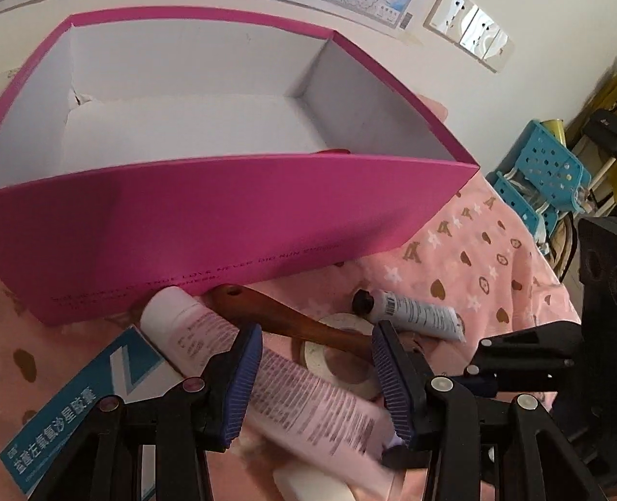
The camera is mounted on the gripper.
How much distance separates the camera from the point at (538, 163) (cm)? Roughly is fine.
About 66 cm.
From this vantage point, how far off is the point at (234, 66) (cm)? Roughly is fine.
27 cm or so.
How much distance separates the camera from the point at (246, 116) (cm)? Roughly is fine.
The camera is 29 cm from the point at (246, 116).
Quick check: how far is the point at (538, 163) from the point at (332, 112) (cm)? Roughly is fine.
About 74 cm apart.
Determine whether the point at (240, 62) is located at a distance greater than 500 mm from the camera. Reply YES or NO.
NO.
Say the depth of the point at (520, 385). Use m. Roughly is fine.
0.12 m from the camera.
